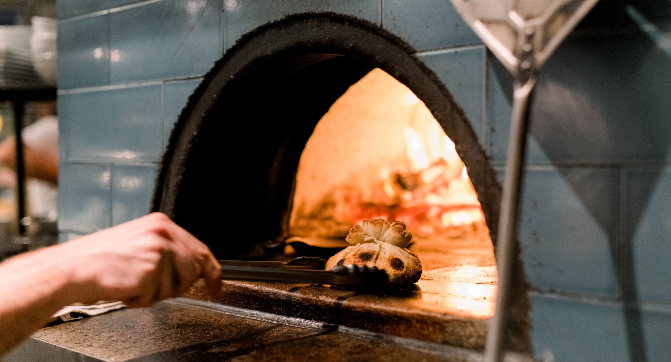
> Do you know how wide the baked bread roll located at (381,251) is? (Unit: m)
0.104m.
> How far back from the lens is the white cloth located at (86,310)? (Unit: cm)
80.7cm.
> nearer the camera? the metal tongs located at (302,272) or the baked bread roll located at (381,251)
The metal tongs.
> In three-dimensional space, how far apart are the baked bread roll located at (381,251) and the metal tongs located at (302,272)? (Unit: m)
0.172m.
